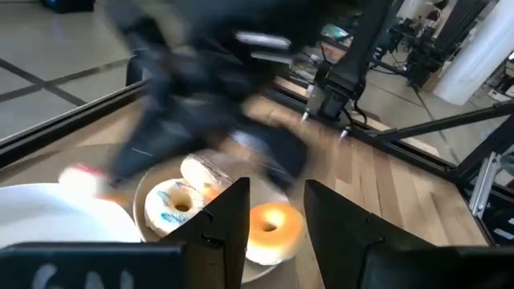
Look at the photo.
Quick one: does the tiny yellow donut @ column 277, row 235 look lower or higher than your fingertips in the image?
Lower.
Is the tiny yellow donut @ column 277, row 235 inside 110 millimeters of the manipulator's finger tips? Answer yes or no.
No.
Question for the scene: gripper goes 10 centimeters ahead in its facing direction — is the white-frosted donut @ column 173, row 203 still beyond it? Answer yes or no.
Yes.
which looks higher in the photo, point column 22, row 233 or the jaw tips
The jaw tips.
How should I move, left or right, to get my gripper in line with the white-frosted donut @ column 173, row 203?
Left.
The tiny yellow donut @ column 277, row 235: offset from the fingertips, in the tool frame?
10 millimeters to the right / 135 millimeters down / 142 millimeters forward.
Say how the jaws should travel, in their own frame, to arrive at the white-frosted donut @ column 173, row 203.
111 millimeters to the left / 110 millimeters down / 167 millimeters forward.
